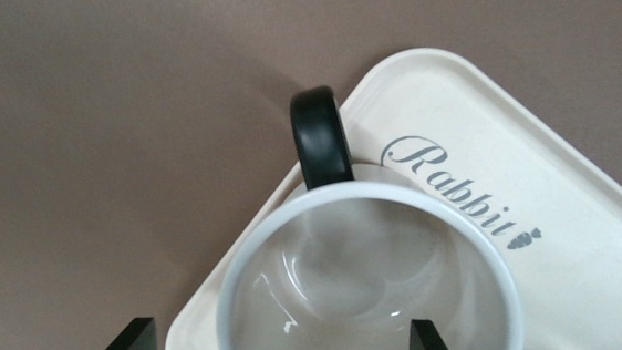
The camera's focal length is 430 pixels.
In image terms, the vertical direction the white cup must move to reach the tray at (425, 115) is up.
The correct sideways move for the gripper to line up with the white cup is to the right.
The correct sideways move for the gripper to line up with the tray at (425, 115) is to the right.
